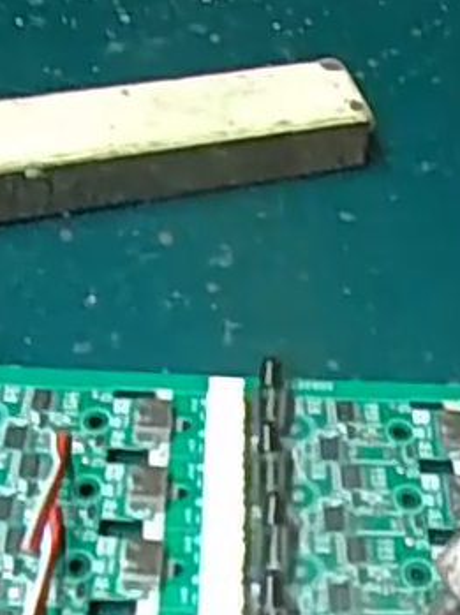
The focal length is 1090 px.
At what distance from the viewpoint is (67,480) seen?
0.22 metres

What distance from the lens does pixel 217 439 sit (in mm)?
228

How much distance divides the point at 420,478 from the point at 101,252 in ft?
0.31

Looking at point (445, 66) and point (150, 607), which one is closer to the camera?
point (150, 607)

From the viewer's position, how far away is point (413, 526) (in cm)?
21.9

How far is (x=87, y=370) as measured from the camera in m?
0.24

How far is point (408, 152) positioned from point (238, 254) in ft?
0.21

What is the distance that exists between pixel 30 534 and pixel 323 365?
74 mm

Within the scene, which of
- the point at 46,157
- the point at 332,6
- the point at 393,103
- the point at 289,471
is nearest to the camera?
the point at 289,471

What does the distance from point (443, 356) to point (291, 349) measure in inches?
1.40

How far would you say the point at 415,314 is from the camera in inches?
10.34

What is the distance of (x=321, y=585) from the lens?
0.689 ft

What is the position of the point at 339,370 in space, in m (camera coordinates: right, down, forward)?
(0.025, 0.014, 0.249)

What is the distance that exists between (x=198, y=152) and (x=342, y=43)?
85mm

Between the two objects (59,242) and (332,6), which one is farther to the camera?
(332,6)

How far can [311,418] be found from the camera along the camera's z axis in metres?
0.24

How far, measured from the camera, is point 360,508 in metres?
0.22

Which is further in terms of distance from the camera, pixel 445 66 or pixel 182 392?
pixel 445 66

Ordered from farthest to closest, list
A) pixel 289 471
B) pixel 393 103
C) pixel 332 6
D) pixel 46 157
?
pixel 332 6
pixel 393 103
pixel 46 157
pixel 289 471

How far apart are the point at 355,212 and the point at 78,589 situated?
0.399 ft

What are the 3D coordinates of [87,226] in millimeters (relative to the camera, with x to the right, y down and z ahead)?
(-35, -20, 273)

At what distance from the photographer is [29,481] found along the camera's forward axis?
0.22 m

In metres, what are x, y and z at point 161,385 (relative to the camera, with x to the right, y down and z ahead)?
(-0.015, 0.016, 0.239)
